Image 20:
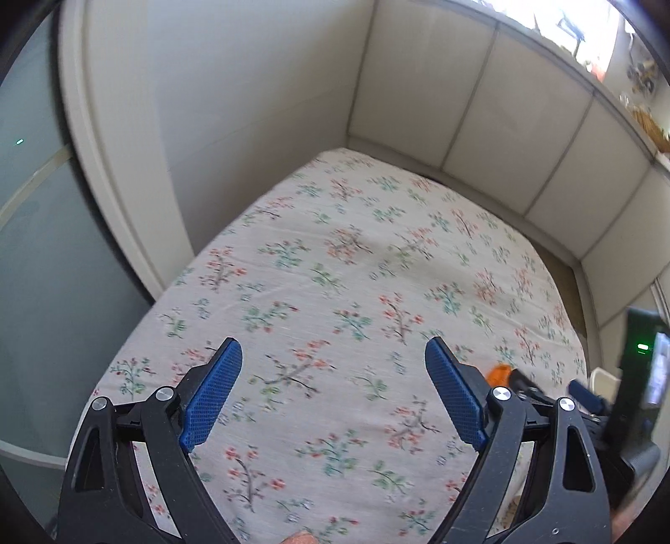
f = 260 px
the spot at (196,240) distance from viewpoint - 0.44 meters
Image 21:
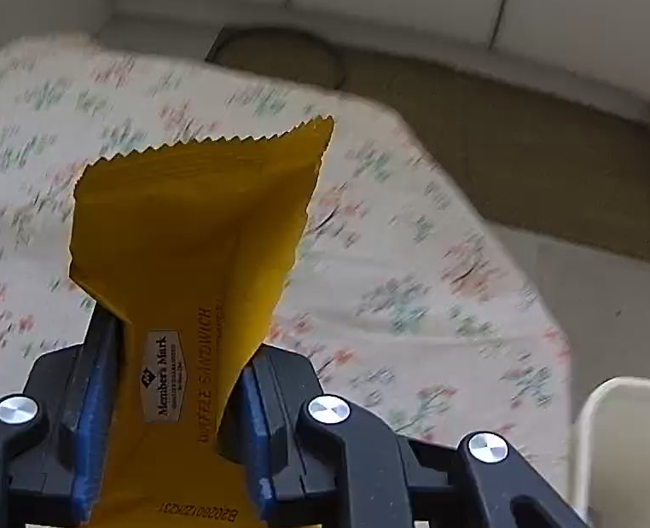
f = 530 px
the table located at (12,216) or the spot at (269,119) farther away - the spot at (269,119)
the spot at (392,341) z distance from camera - 0.34 meters
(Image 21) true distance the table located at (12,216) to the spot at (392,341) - 0.28 meters
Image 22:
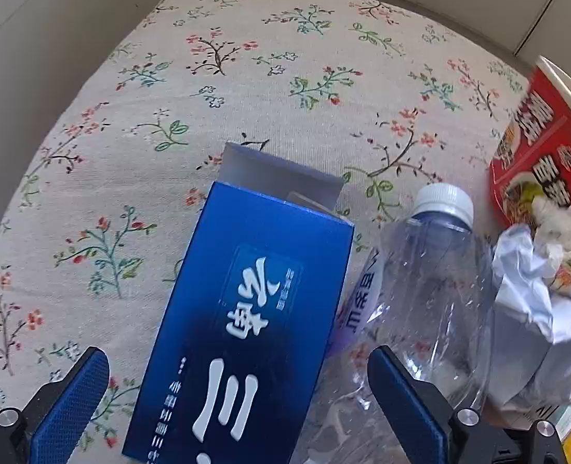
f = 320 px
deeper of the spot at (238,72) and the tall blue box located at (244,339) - the spot at (238,72)
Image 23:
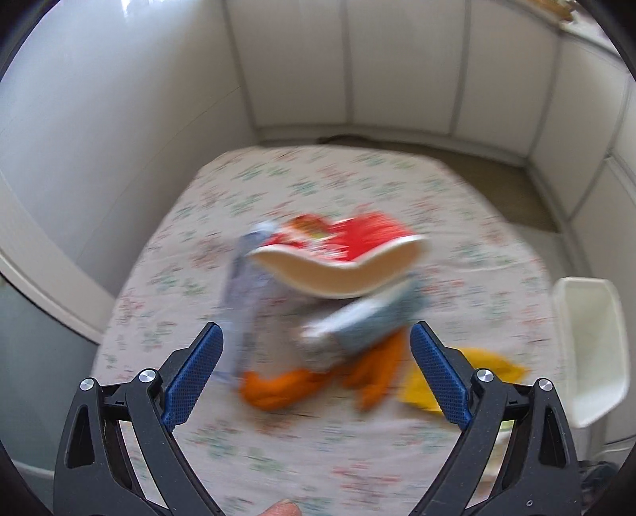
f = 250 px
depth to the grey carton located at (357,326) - 0.18 meters
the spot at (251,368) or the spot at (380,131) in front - the spot at (251,368)
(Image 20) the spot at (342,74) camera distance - 0.63 meters
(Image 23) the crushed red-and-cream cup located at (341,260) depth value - 0.20 meters
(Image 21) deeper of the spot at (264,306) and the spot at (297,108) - the spot at (297,108)
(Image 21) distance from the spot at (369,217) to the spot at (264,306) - 0.30 meters
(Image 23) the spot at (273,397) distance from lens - 0.18 meters
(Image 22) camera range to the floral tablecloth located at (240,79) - 0.18 meters
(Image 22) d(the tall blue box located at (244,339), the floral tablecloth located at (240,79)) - 0.16 meters
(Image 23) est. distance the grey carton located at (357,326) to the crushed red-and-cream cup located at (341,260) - 0.05 meters
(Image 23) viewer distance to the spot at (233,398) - 0.20 meters
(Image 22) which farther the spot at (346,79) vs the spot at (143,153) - the spot at (346,79)
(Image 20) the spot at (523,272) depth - 0.35 meters
